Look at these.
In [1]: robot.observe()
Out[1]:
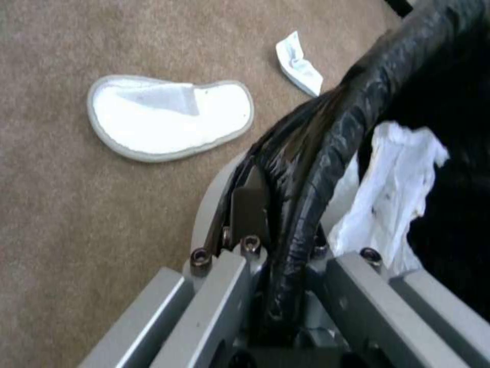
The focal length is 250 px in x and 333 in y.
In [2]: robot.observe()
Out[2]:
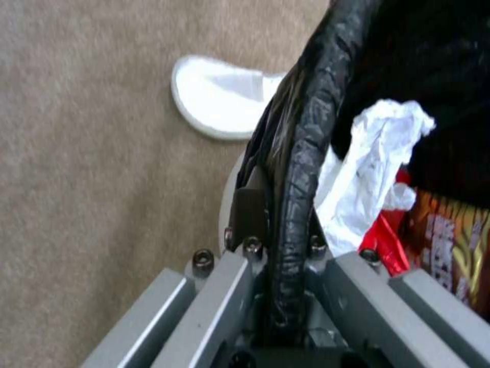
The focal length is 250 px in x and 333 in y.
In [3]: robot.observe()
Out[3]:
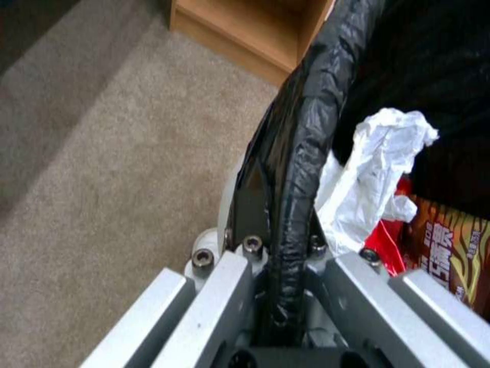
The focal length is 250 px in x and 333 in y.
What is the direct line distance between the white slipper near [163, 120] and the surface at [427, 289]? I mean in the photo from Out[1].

~34.6 centimetres

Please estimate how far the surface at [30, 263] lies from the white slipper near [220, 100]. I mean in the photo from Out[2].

approx 28.2 centimetres

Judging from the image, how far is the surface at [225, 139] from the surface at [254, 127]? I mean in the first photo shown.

I get 8.0 centimetres.

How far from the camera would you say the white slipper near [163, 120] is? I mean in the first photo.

36.1 centimetres.

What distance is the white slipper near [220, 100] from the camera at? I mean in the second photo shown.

Around 38.6 centimetres.

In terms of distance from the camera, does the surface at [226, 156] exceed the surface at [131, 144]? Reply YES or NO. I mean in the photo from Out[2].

YES.

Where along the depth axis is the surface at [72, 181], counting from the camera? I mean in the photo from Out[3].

That's 45.1 centimetres.

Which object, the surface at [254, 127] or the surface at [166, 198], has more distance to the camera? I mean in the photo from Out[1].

Looks like the surface at [254, 127].

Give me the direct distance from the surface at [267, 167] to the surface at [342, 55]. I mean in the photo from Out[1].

73.5 centimetres

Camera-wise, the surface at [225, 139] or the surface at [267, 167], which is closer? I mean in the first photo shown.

Going with the surface at [267, 167].

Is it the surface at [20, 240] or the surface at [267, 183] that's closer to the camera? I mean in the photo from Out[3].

The surface at [267, 183] is in front.

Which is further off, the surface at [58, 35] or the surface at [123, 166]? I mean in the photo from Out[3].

The surface at [58, 35] sits farther back.

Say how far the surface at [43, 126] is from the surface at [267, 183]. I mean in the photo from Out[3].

They're about 54.0 centimetres apart.

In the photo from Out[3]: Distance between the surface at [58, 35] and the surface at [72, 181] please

roughly 30.8 centimetres

